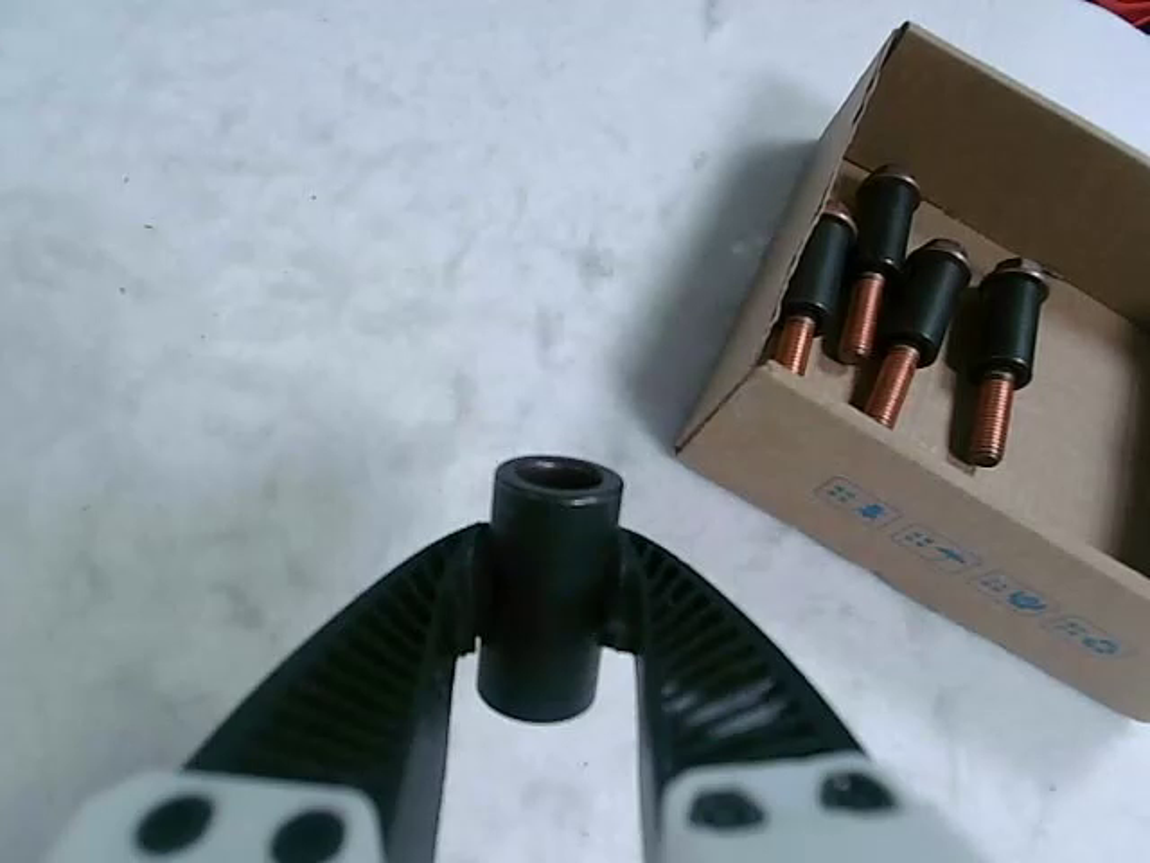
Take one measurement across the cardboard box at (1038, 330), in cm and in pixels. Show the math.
Real span ≈ 14.6 cm
Endpoints: (895, 589), (1139, 151)
Span in pixels = sqrt((1139 - 895)^2 + (589 - 151)^2) = 501 px
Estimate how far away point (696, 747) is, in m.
0.086
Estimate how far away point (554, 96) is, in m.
0.278
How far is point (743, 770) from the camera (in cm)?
8.1
